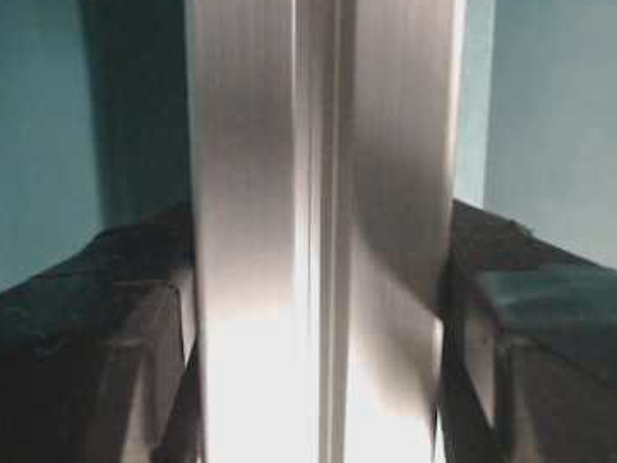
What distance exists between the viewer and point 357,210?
0.384ft

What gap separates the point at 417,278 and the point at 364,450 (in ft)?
0.075

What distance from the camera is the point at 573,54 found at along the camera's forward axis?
0.582ft

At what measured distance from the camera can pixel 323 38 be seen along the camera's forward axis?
0.373 ft

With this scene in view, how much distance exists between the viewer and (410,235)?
11.8 centimetres

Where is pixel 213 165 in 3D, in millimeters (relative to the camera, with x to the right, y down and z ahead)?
(-10, -7, 114)

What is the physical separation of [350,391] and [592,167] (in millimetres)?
80

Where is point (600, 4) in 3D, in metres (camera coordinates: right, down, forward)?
(0.047, -0.037, 0.173)

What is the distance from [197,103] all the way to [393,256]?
2.7cm

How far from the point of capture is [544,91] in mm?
181

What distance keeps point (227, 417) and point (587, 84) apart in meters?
0.089

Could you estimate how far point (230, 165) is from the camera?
0.114m

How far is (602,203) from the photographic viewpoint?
0.618 ft

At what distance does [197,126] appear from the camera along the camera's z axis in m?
0.112

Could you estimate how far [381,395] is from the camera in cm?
12.6

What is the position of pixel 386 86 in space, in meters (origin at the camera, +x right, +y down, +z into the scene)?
(0.008, -0.015, 0.112)
